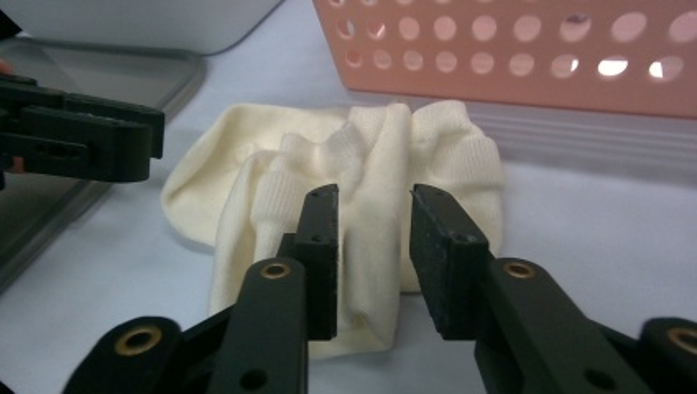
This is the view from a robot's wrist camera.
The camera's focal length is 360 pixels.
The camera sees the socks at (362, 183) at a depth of 0.111 m.
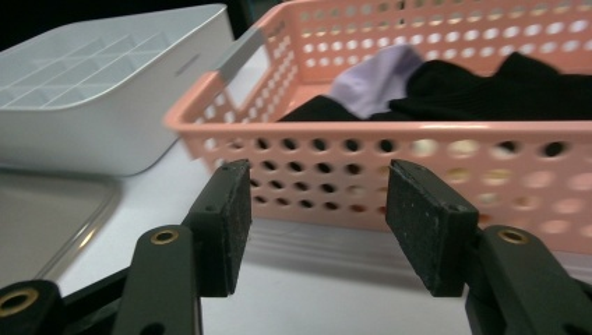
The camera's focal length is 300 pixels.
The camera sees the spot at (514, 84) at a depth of 0.214 m.
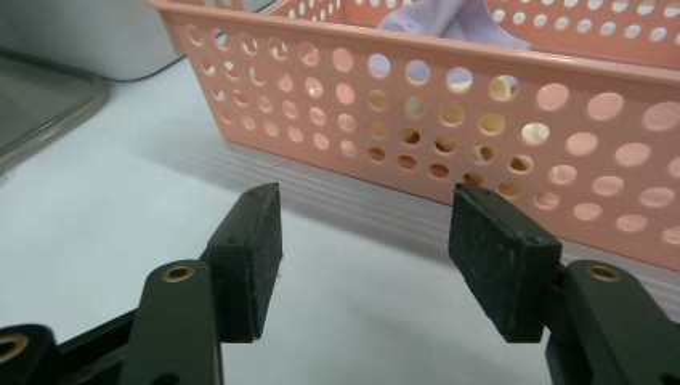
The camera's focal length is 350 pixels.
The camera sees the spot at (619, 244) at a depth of 0.141 m.
